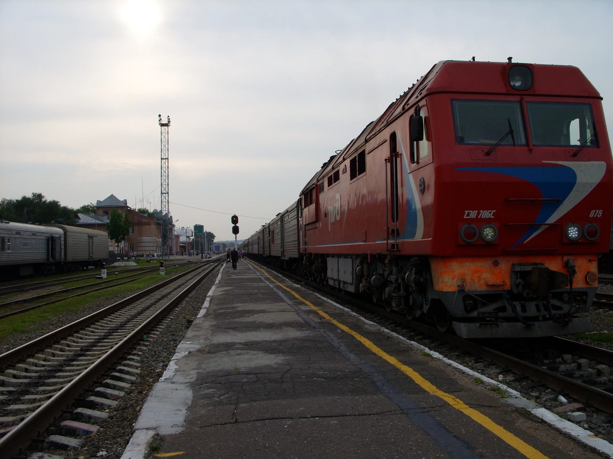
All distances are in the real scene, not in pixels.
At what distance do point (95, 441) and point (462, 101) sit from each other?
5.51 m

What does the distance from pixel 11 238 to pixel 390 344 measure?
22.7 metres

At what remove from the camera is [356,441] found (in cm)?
347

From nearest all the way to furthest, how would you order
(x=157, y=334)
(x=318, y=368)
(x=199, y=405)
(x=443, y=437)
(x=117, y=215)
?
(x=443, y=437), (x=199, y=405), (x=318, y=368), (x=157, y=334), (x=117, y=215)

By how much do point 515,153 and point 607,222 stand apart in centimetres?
150

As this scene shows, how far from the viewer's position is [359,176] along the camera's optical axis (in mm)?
9820

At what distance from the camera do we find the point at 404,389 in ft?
15.3

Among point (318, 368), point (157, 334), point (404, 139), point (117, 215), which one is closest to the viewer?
point (318, 368)

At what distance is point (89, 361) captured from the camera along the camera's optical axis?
6.59 meters

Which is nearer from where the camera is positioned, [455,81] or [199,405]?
[199,405]

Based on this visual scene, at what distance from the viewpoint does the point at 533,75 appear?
642 cm

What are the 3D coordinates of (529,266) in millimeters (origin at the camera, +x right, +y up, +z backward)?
(2720, -457, -5902)

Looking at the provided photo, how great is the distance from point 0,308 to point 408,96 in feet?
40.0

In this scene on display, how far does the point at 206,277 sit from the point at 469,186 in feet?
70.2

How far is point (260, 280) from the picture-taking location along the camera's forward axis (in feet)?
65.6

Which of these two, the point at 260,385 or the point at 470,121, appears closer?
the point at 260,385

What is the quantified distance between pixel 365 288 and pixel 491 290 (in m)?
4.24

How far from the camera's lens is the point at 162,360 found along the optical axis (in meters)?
6.71

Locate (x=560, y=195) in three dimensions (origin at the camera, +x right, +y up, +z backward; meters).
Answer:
(3.13, 0.42, -5.98)

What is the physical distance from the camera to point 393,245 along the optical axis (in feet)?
24.9

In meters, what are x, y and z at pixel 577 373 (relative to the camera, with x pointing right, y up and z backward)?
(2.91, -1.55, -5.20)

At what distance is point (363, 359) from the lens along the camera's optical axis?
19.4 ft

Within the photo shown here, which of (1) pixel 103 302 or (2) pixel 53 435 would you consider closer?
(2) pixel 53 435
